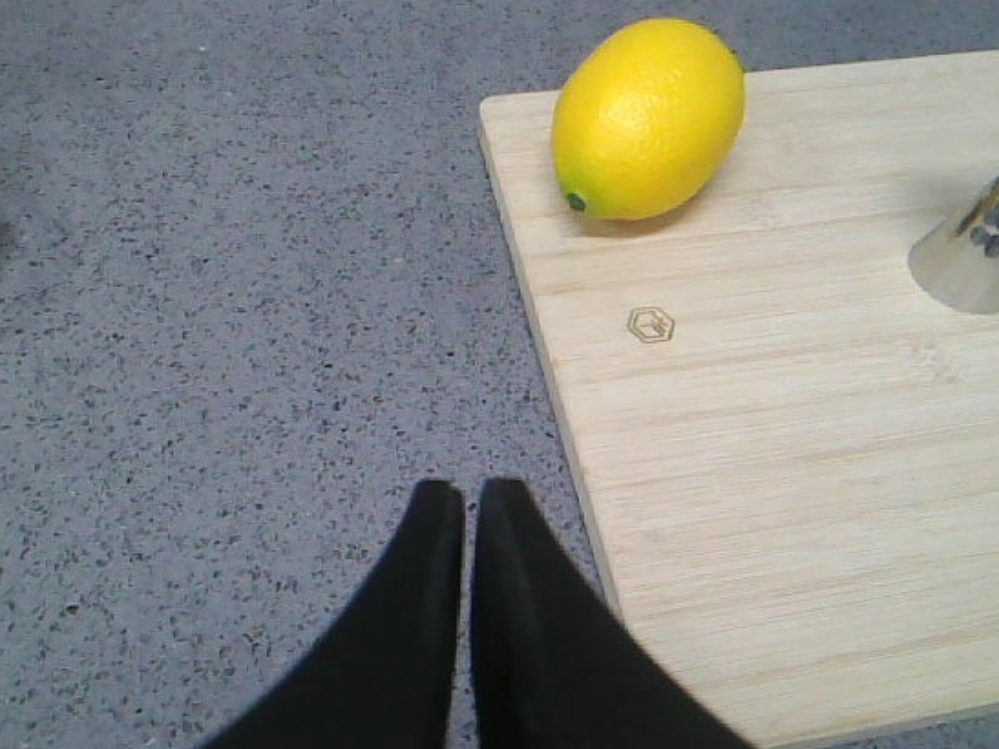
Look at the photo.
true width of the lemon at (x=647, y=116) (inches) = 3
lens-to-lemon at (x=647, y=116) distance (inches) = 13
